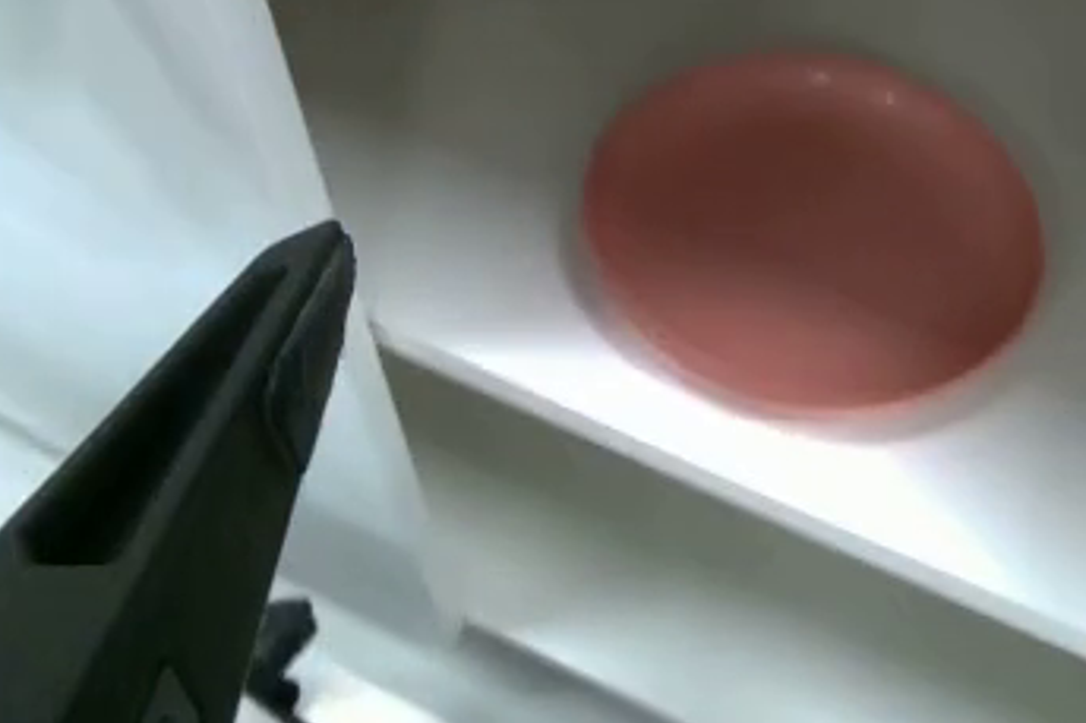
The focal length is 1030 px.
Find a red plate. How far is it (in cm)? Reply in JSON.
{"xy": [819, 228], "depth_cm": 35.6}
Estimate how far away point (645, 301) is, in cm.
34.0
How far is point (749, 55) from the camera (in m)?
0.402
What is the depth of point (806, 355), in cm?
32.8
